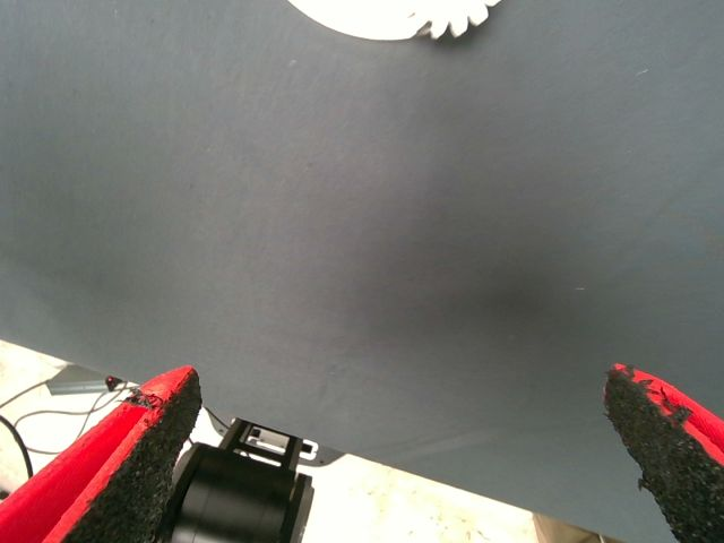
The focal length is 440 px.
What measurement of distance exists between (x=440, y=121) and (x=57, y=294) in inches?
8.98

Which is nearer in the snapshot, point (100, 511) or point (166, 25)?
point (100, 511)

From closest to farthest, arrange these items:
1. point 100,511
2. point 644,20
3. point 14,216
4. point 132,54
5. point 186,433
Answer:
1. point 100,511
2. point 186,433
3. point 644,20
4. point 132,54
5. point 14,216

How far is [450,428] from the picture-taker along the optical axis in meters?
0.26

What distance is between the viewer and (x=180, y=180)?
0.705 feet

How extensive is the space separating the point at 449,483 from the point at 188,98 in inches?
10.61

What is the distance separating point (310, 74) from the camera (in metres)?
0.19

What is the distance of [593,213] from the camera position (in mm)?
211

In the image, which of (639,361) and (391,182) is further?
(639,361)

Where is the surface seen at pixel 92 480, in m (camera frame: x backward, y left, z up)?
(-0.064, 0.041, -0.032)

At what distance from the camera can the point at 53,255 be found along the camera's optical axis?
234 millimetres

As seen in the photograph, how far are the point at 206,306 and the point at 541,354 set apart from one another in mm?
188

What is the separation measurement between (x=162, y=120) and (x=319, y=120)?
0.07 metres

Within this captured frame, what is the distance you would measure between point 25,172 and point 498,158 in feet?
0.77

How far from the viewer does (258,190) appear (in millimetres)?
215

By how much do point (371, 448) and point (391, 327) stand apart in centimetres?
8.7

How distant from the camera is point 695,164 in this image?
19.6cm

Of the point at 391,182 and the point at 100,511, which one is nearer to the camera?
the point at 100,511

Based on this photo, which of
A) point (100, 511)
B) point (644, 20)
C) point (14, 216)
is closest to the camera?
point (100, 511)

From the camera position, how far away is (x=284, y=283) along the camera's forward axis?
233 mm

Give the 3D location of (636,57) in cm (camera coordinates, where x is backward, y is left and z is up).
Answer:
(-17.9, -11.2, 8.7)

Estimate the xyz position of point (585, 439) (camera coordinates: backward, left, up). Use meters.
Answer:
(-0.261, -0.131, -0.106)

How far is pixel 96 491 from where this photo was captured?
0.06m
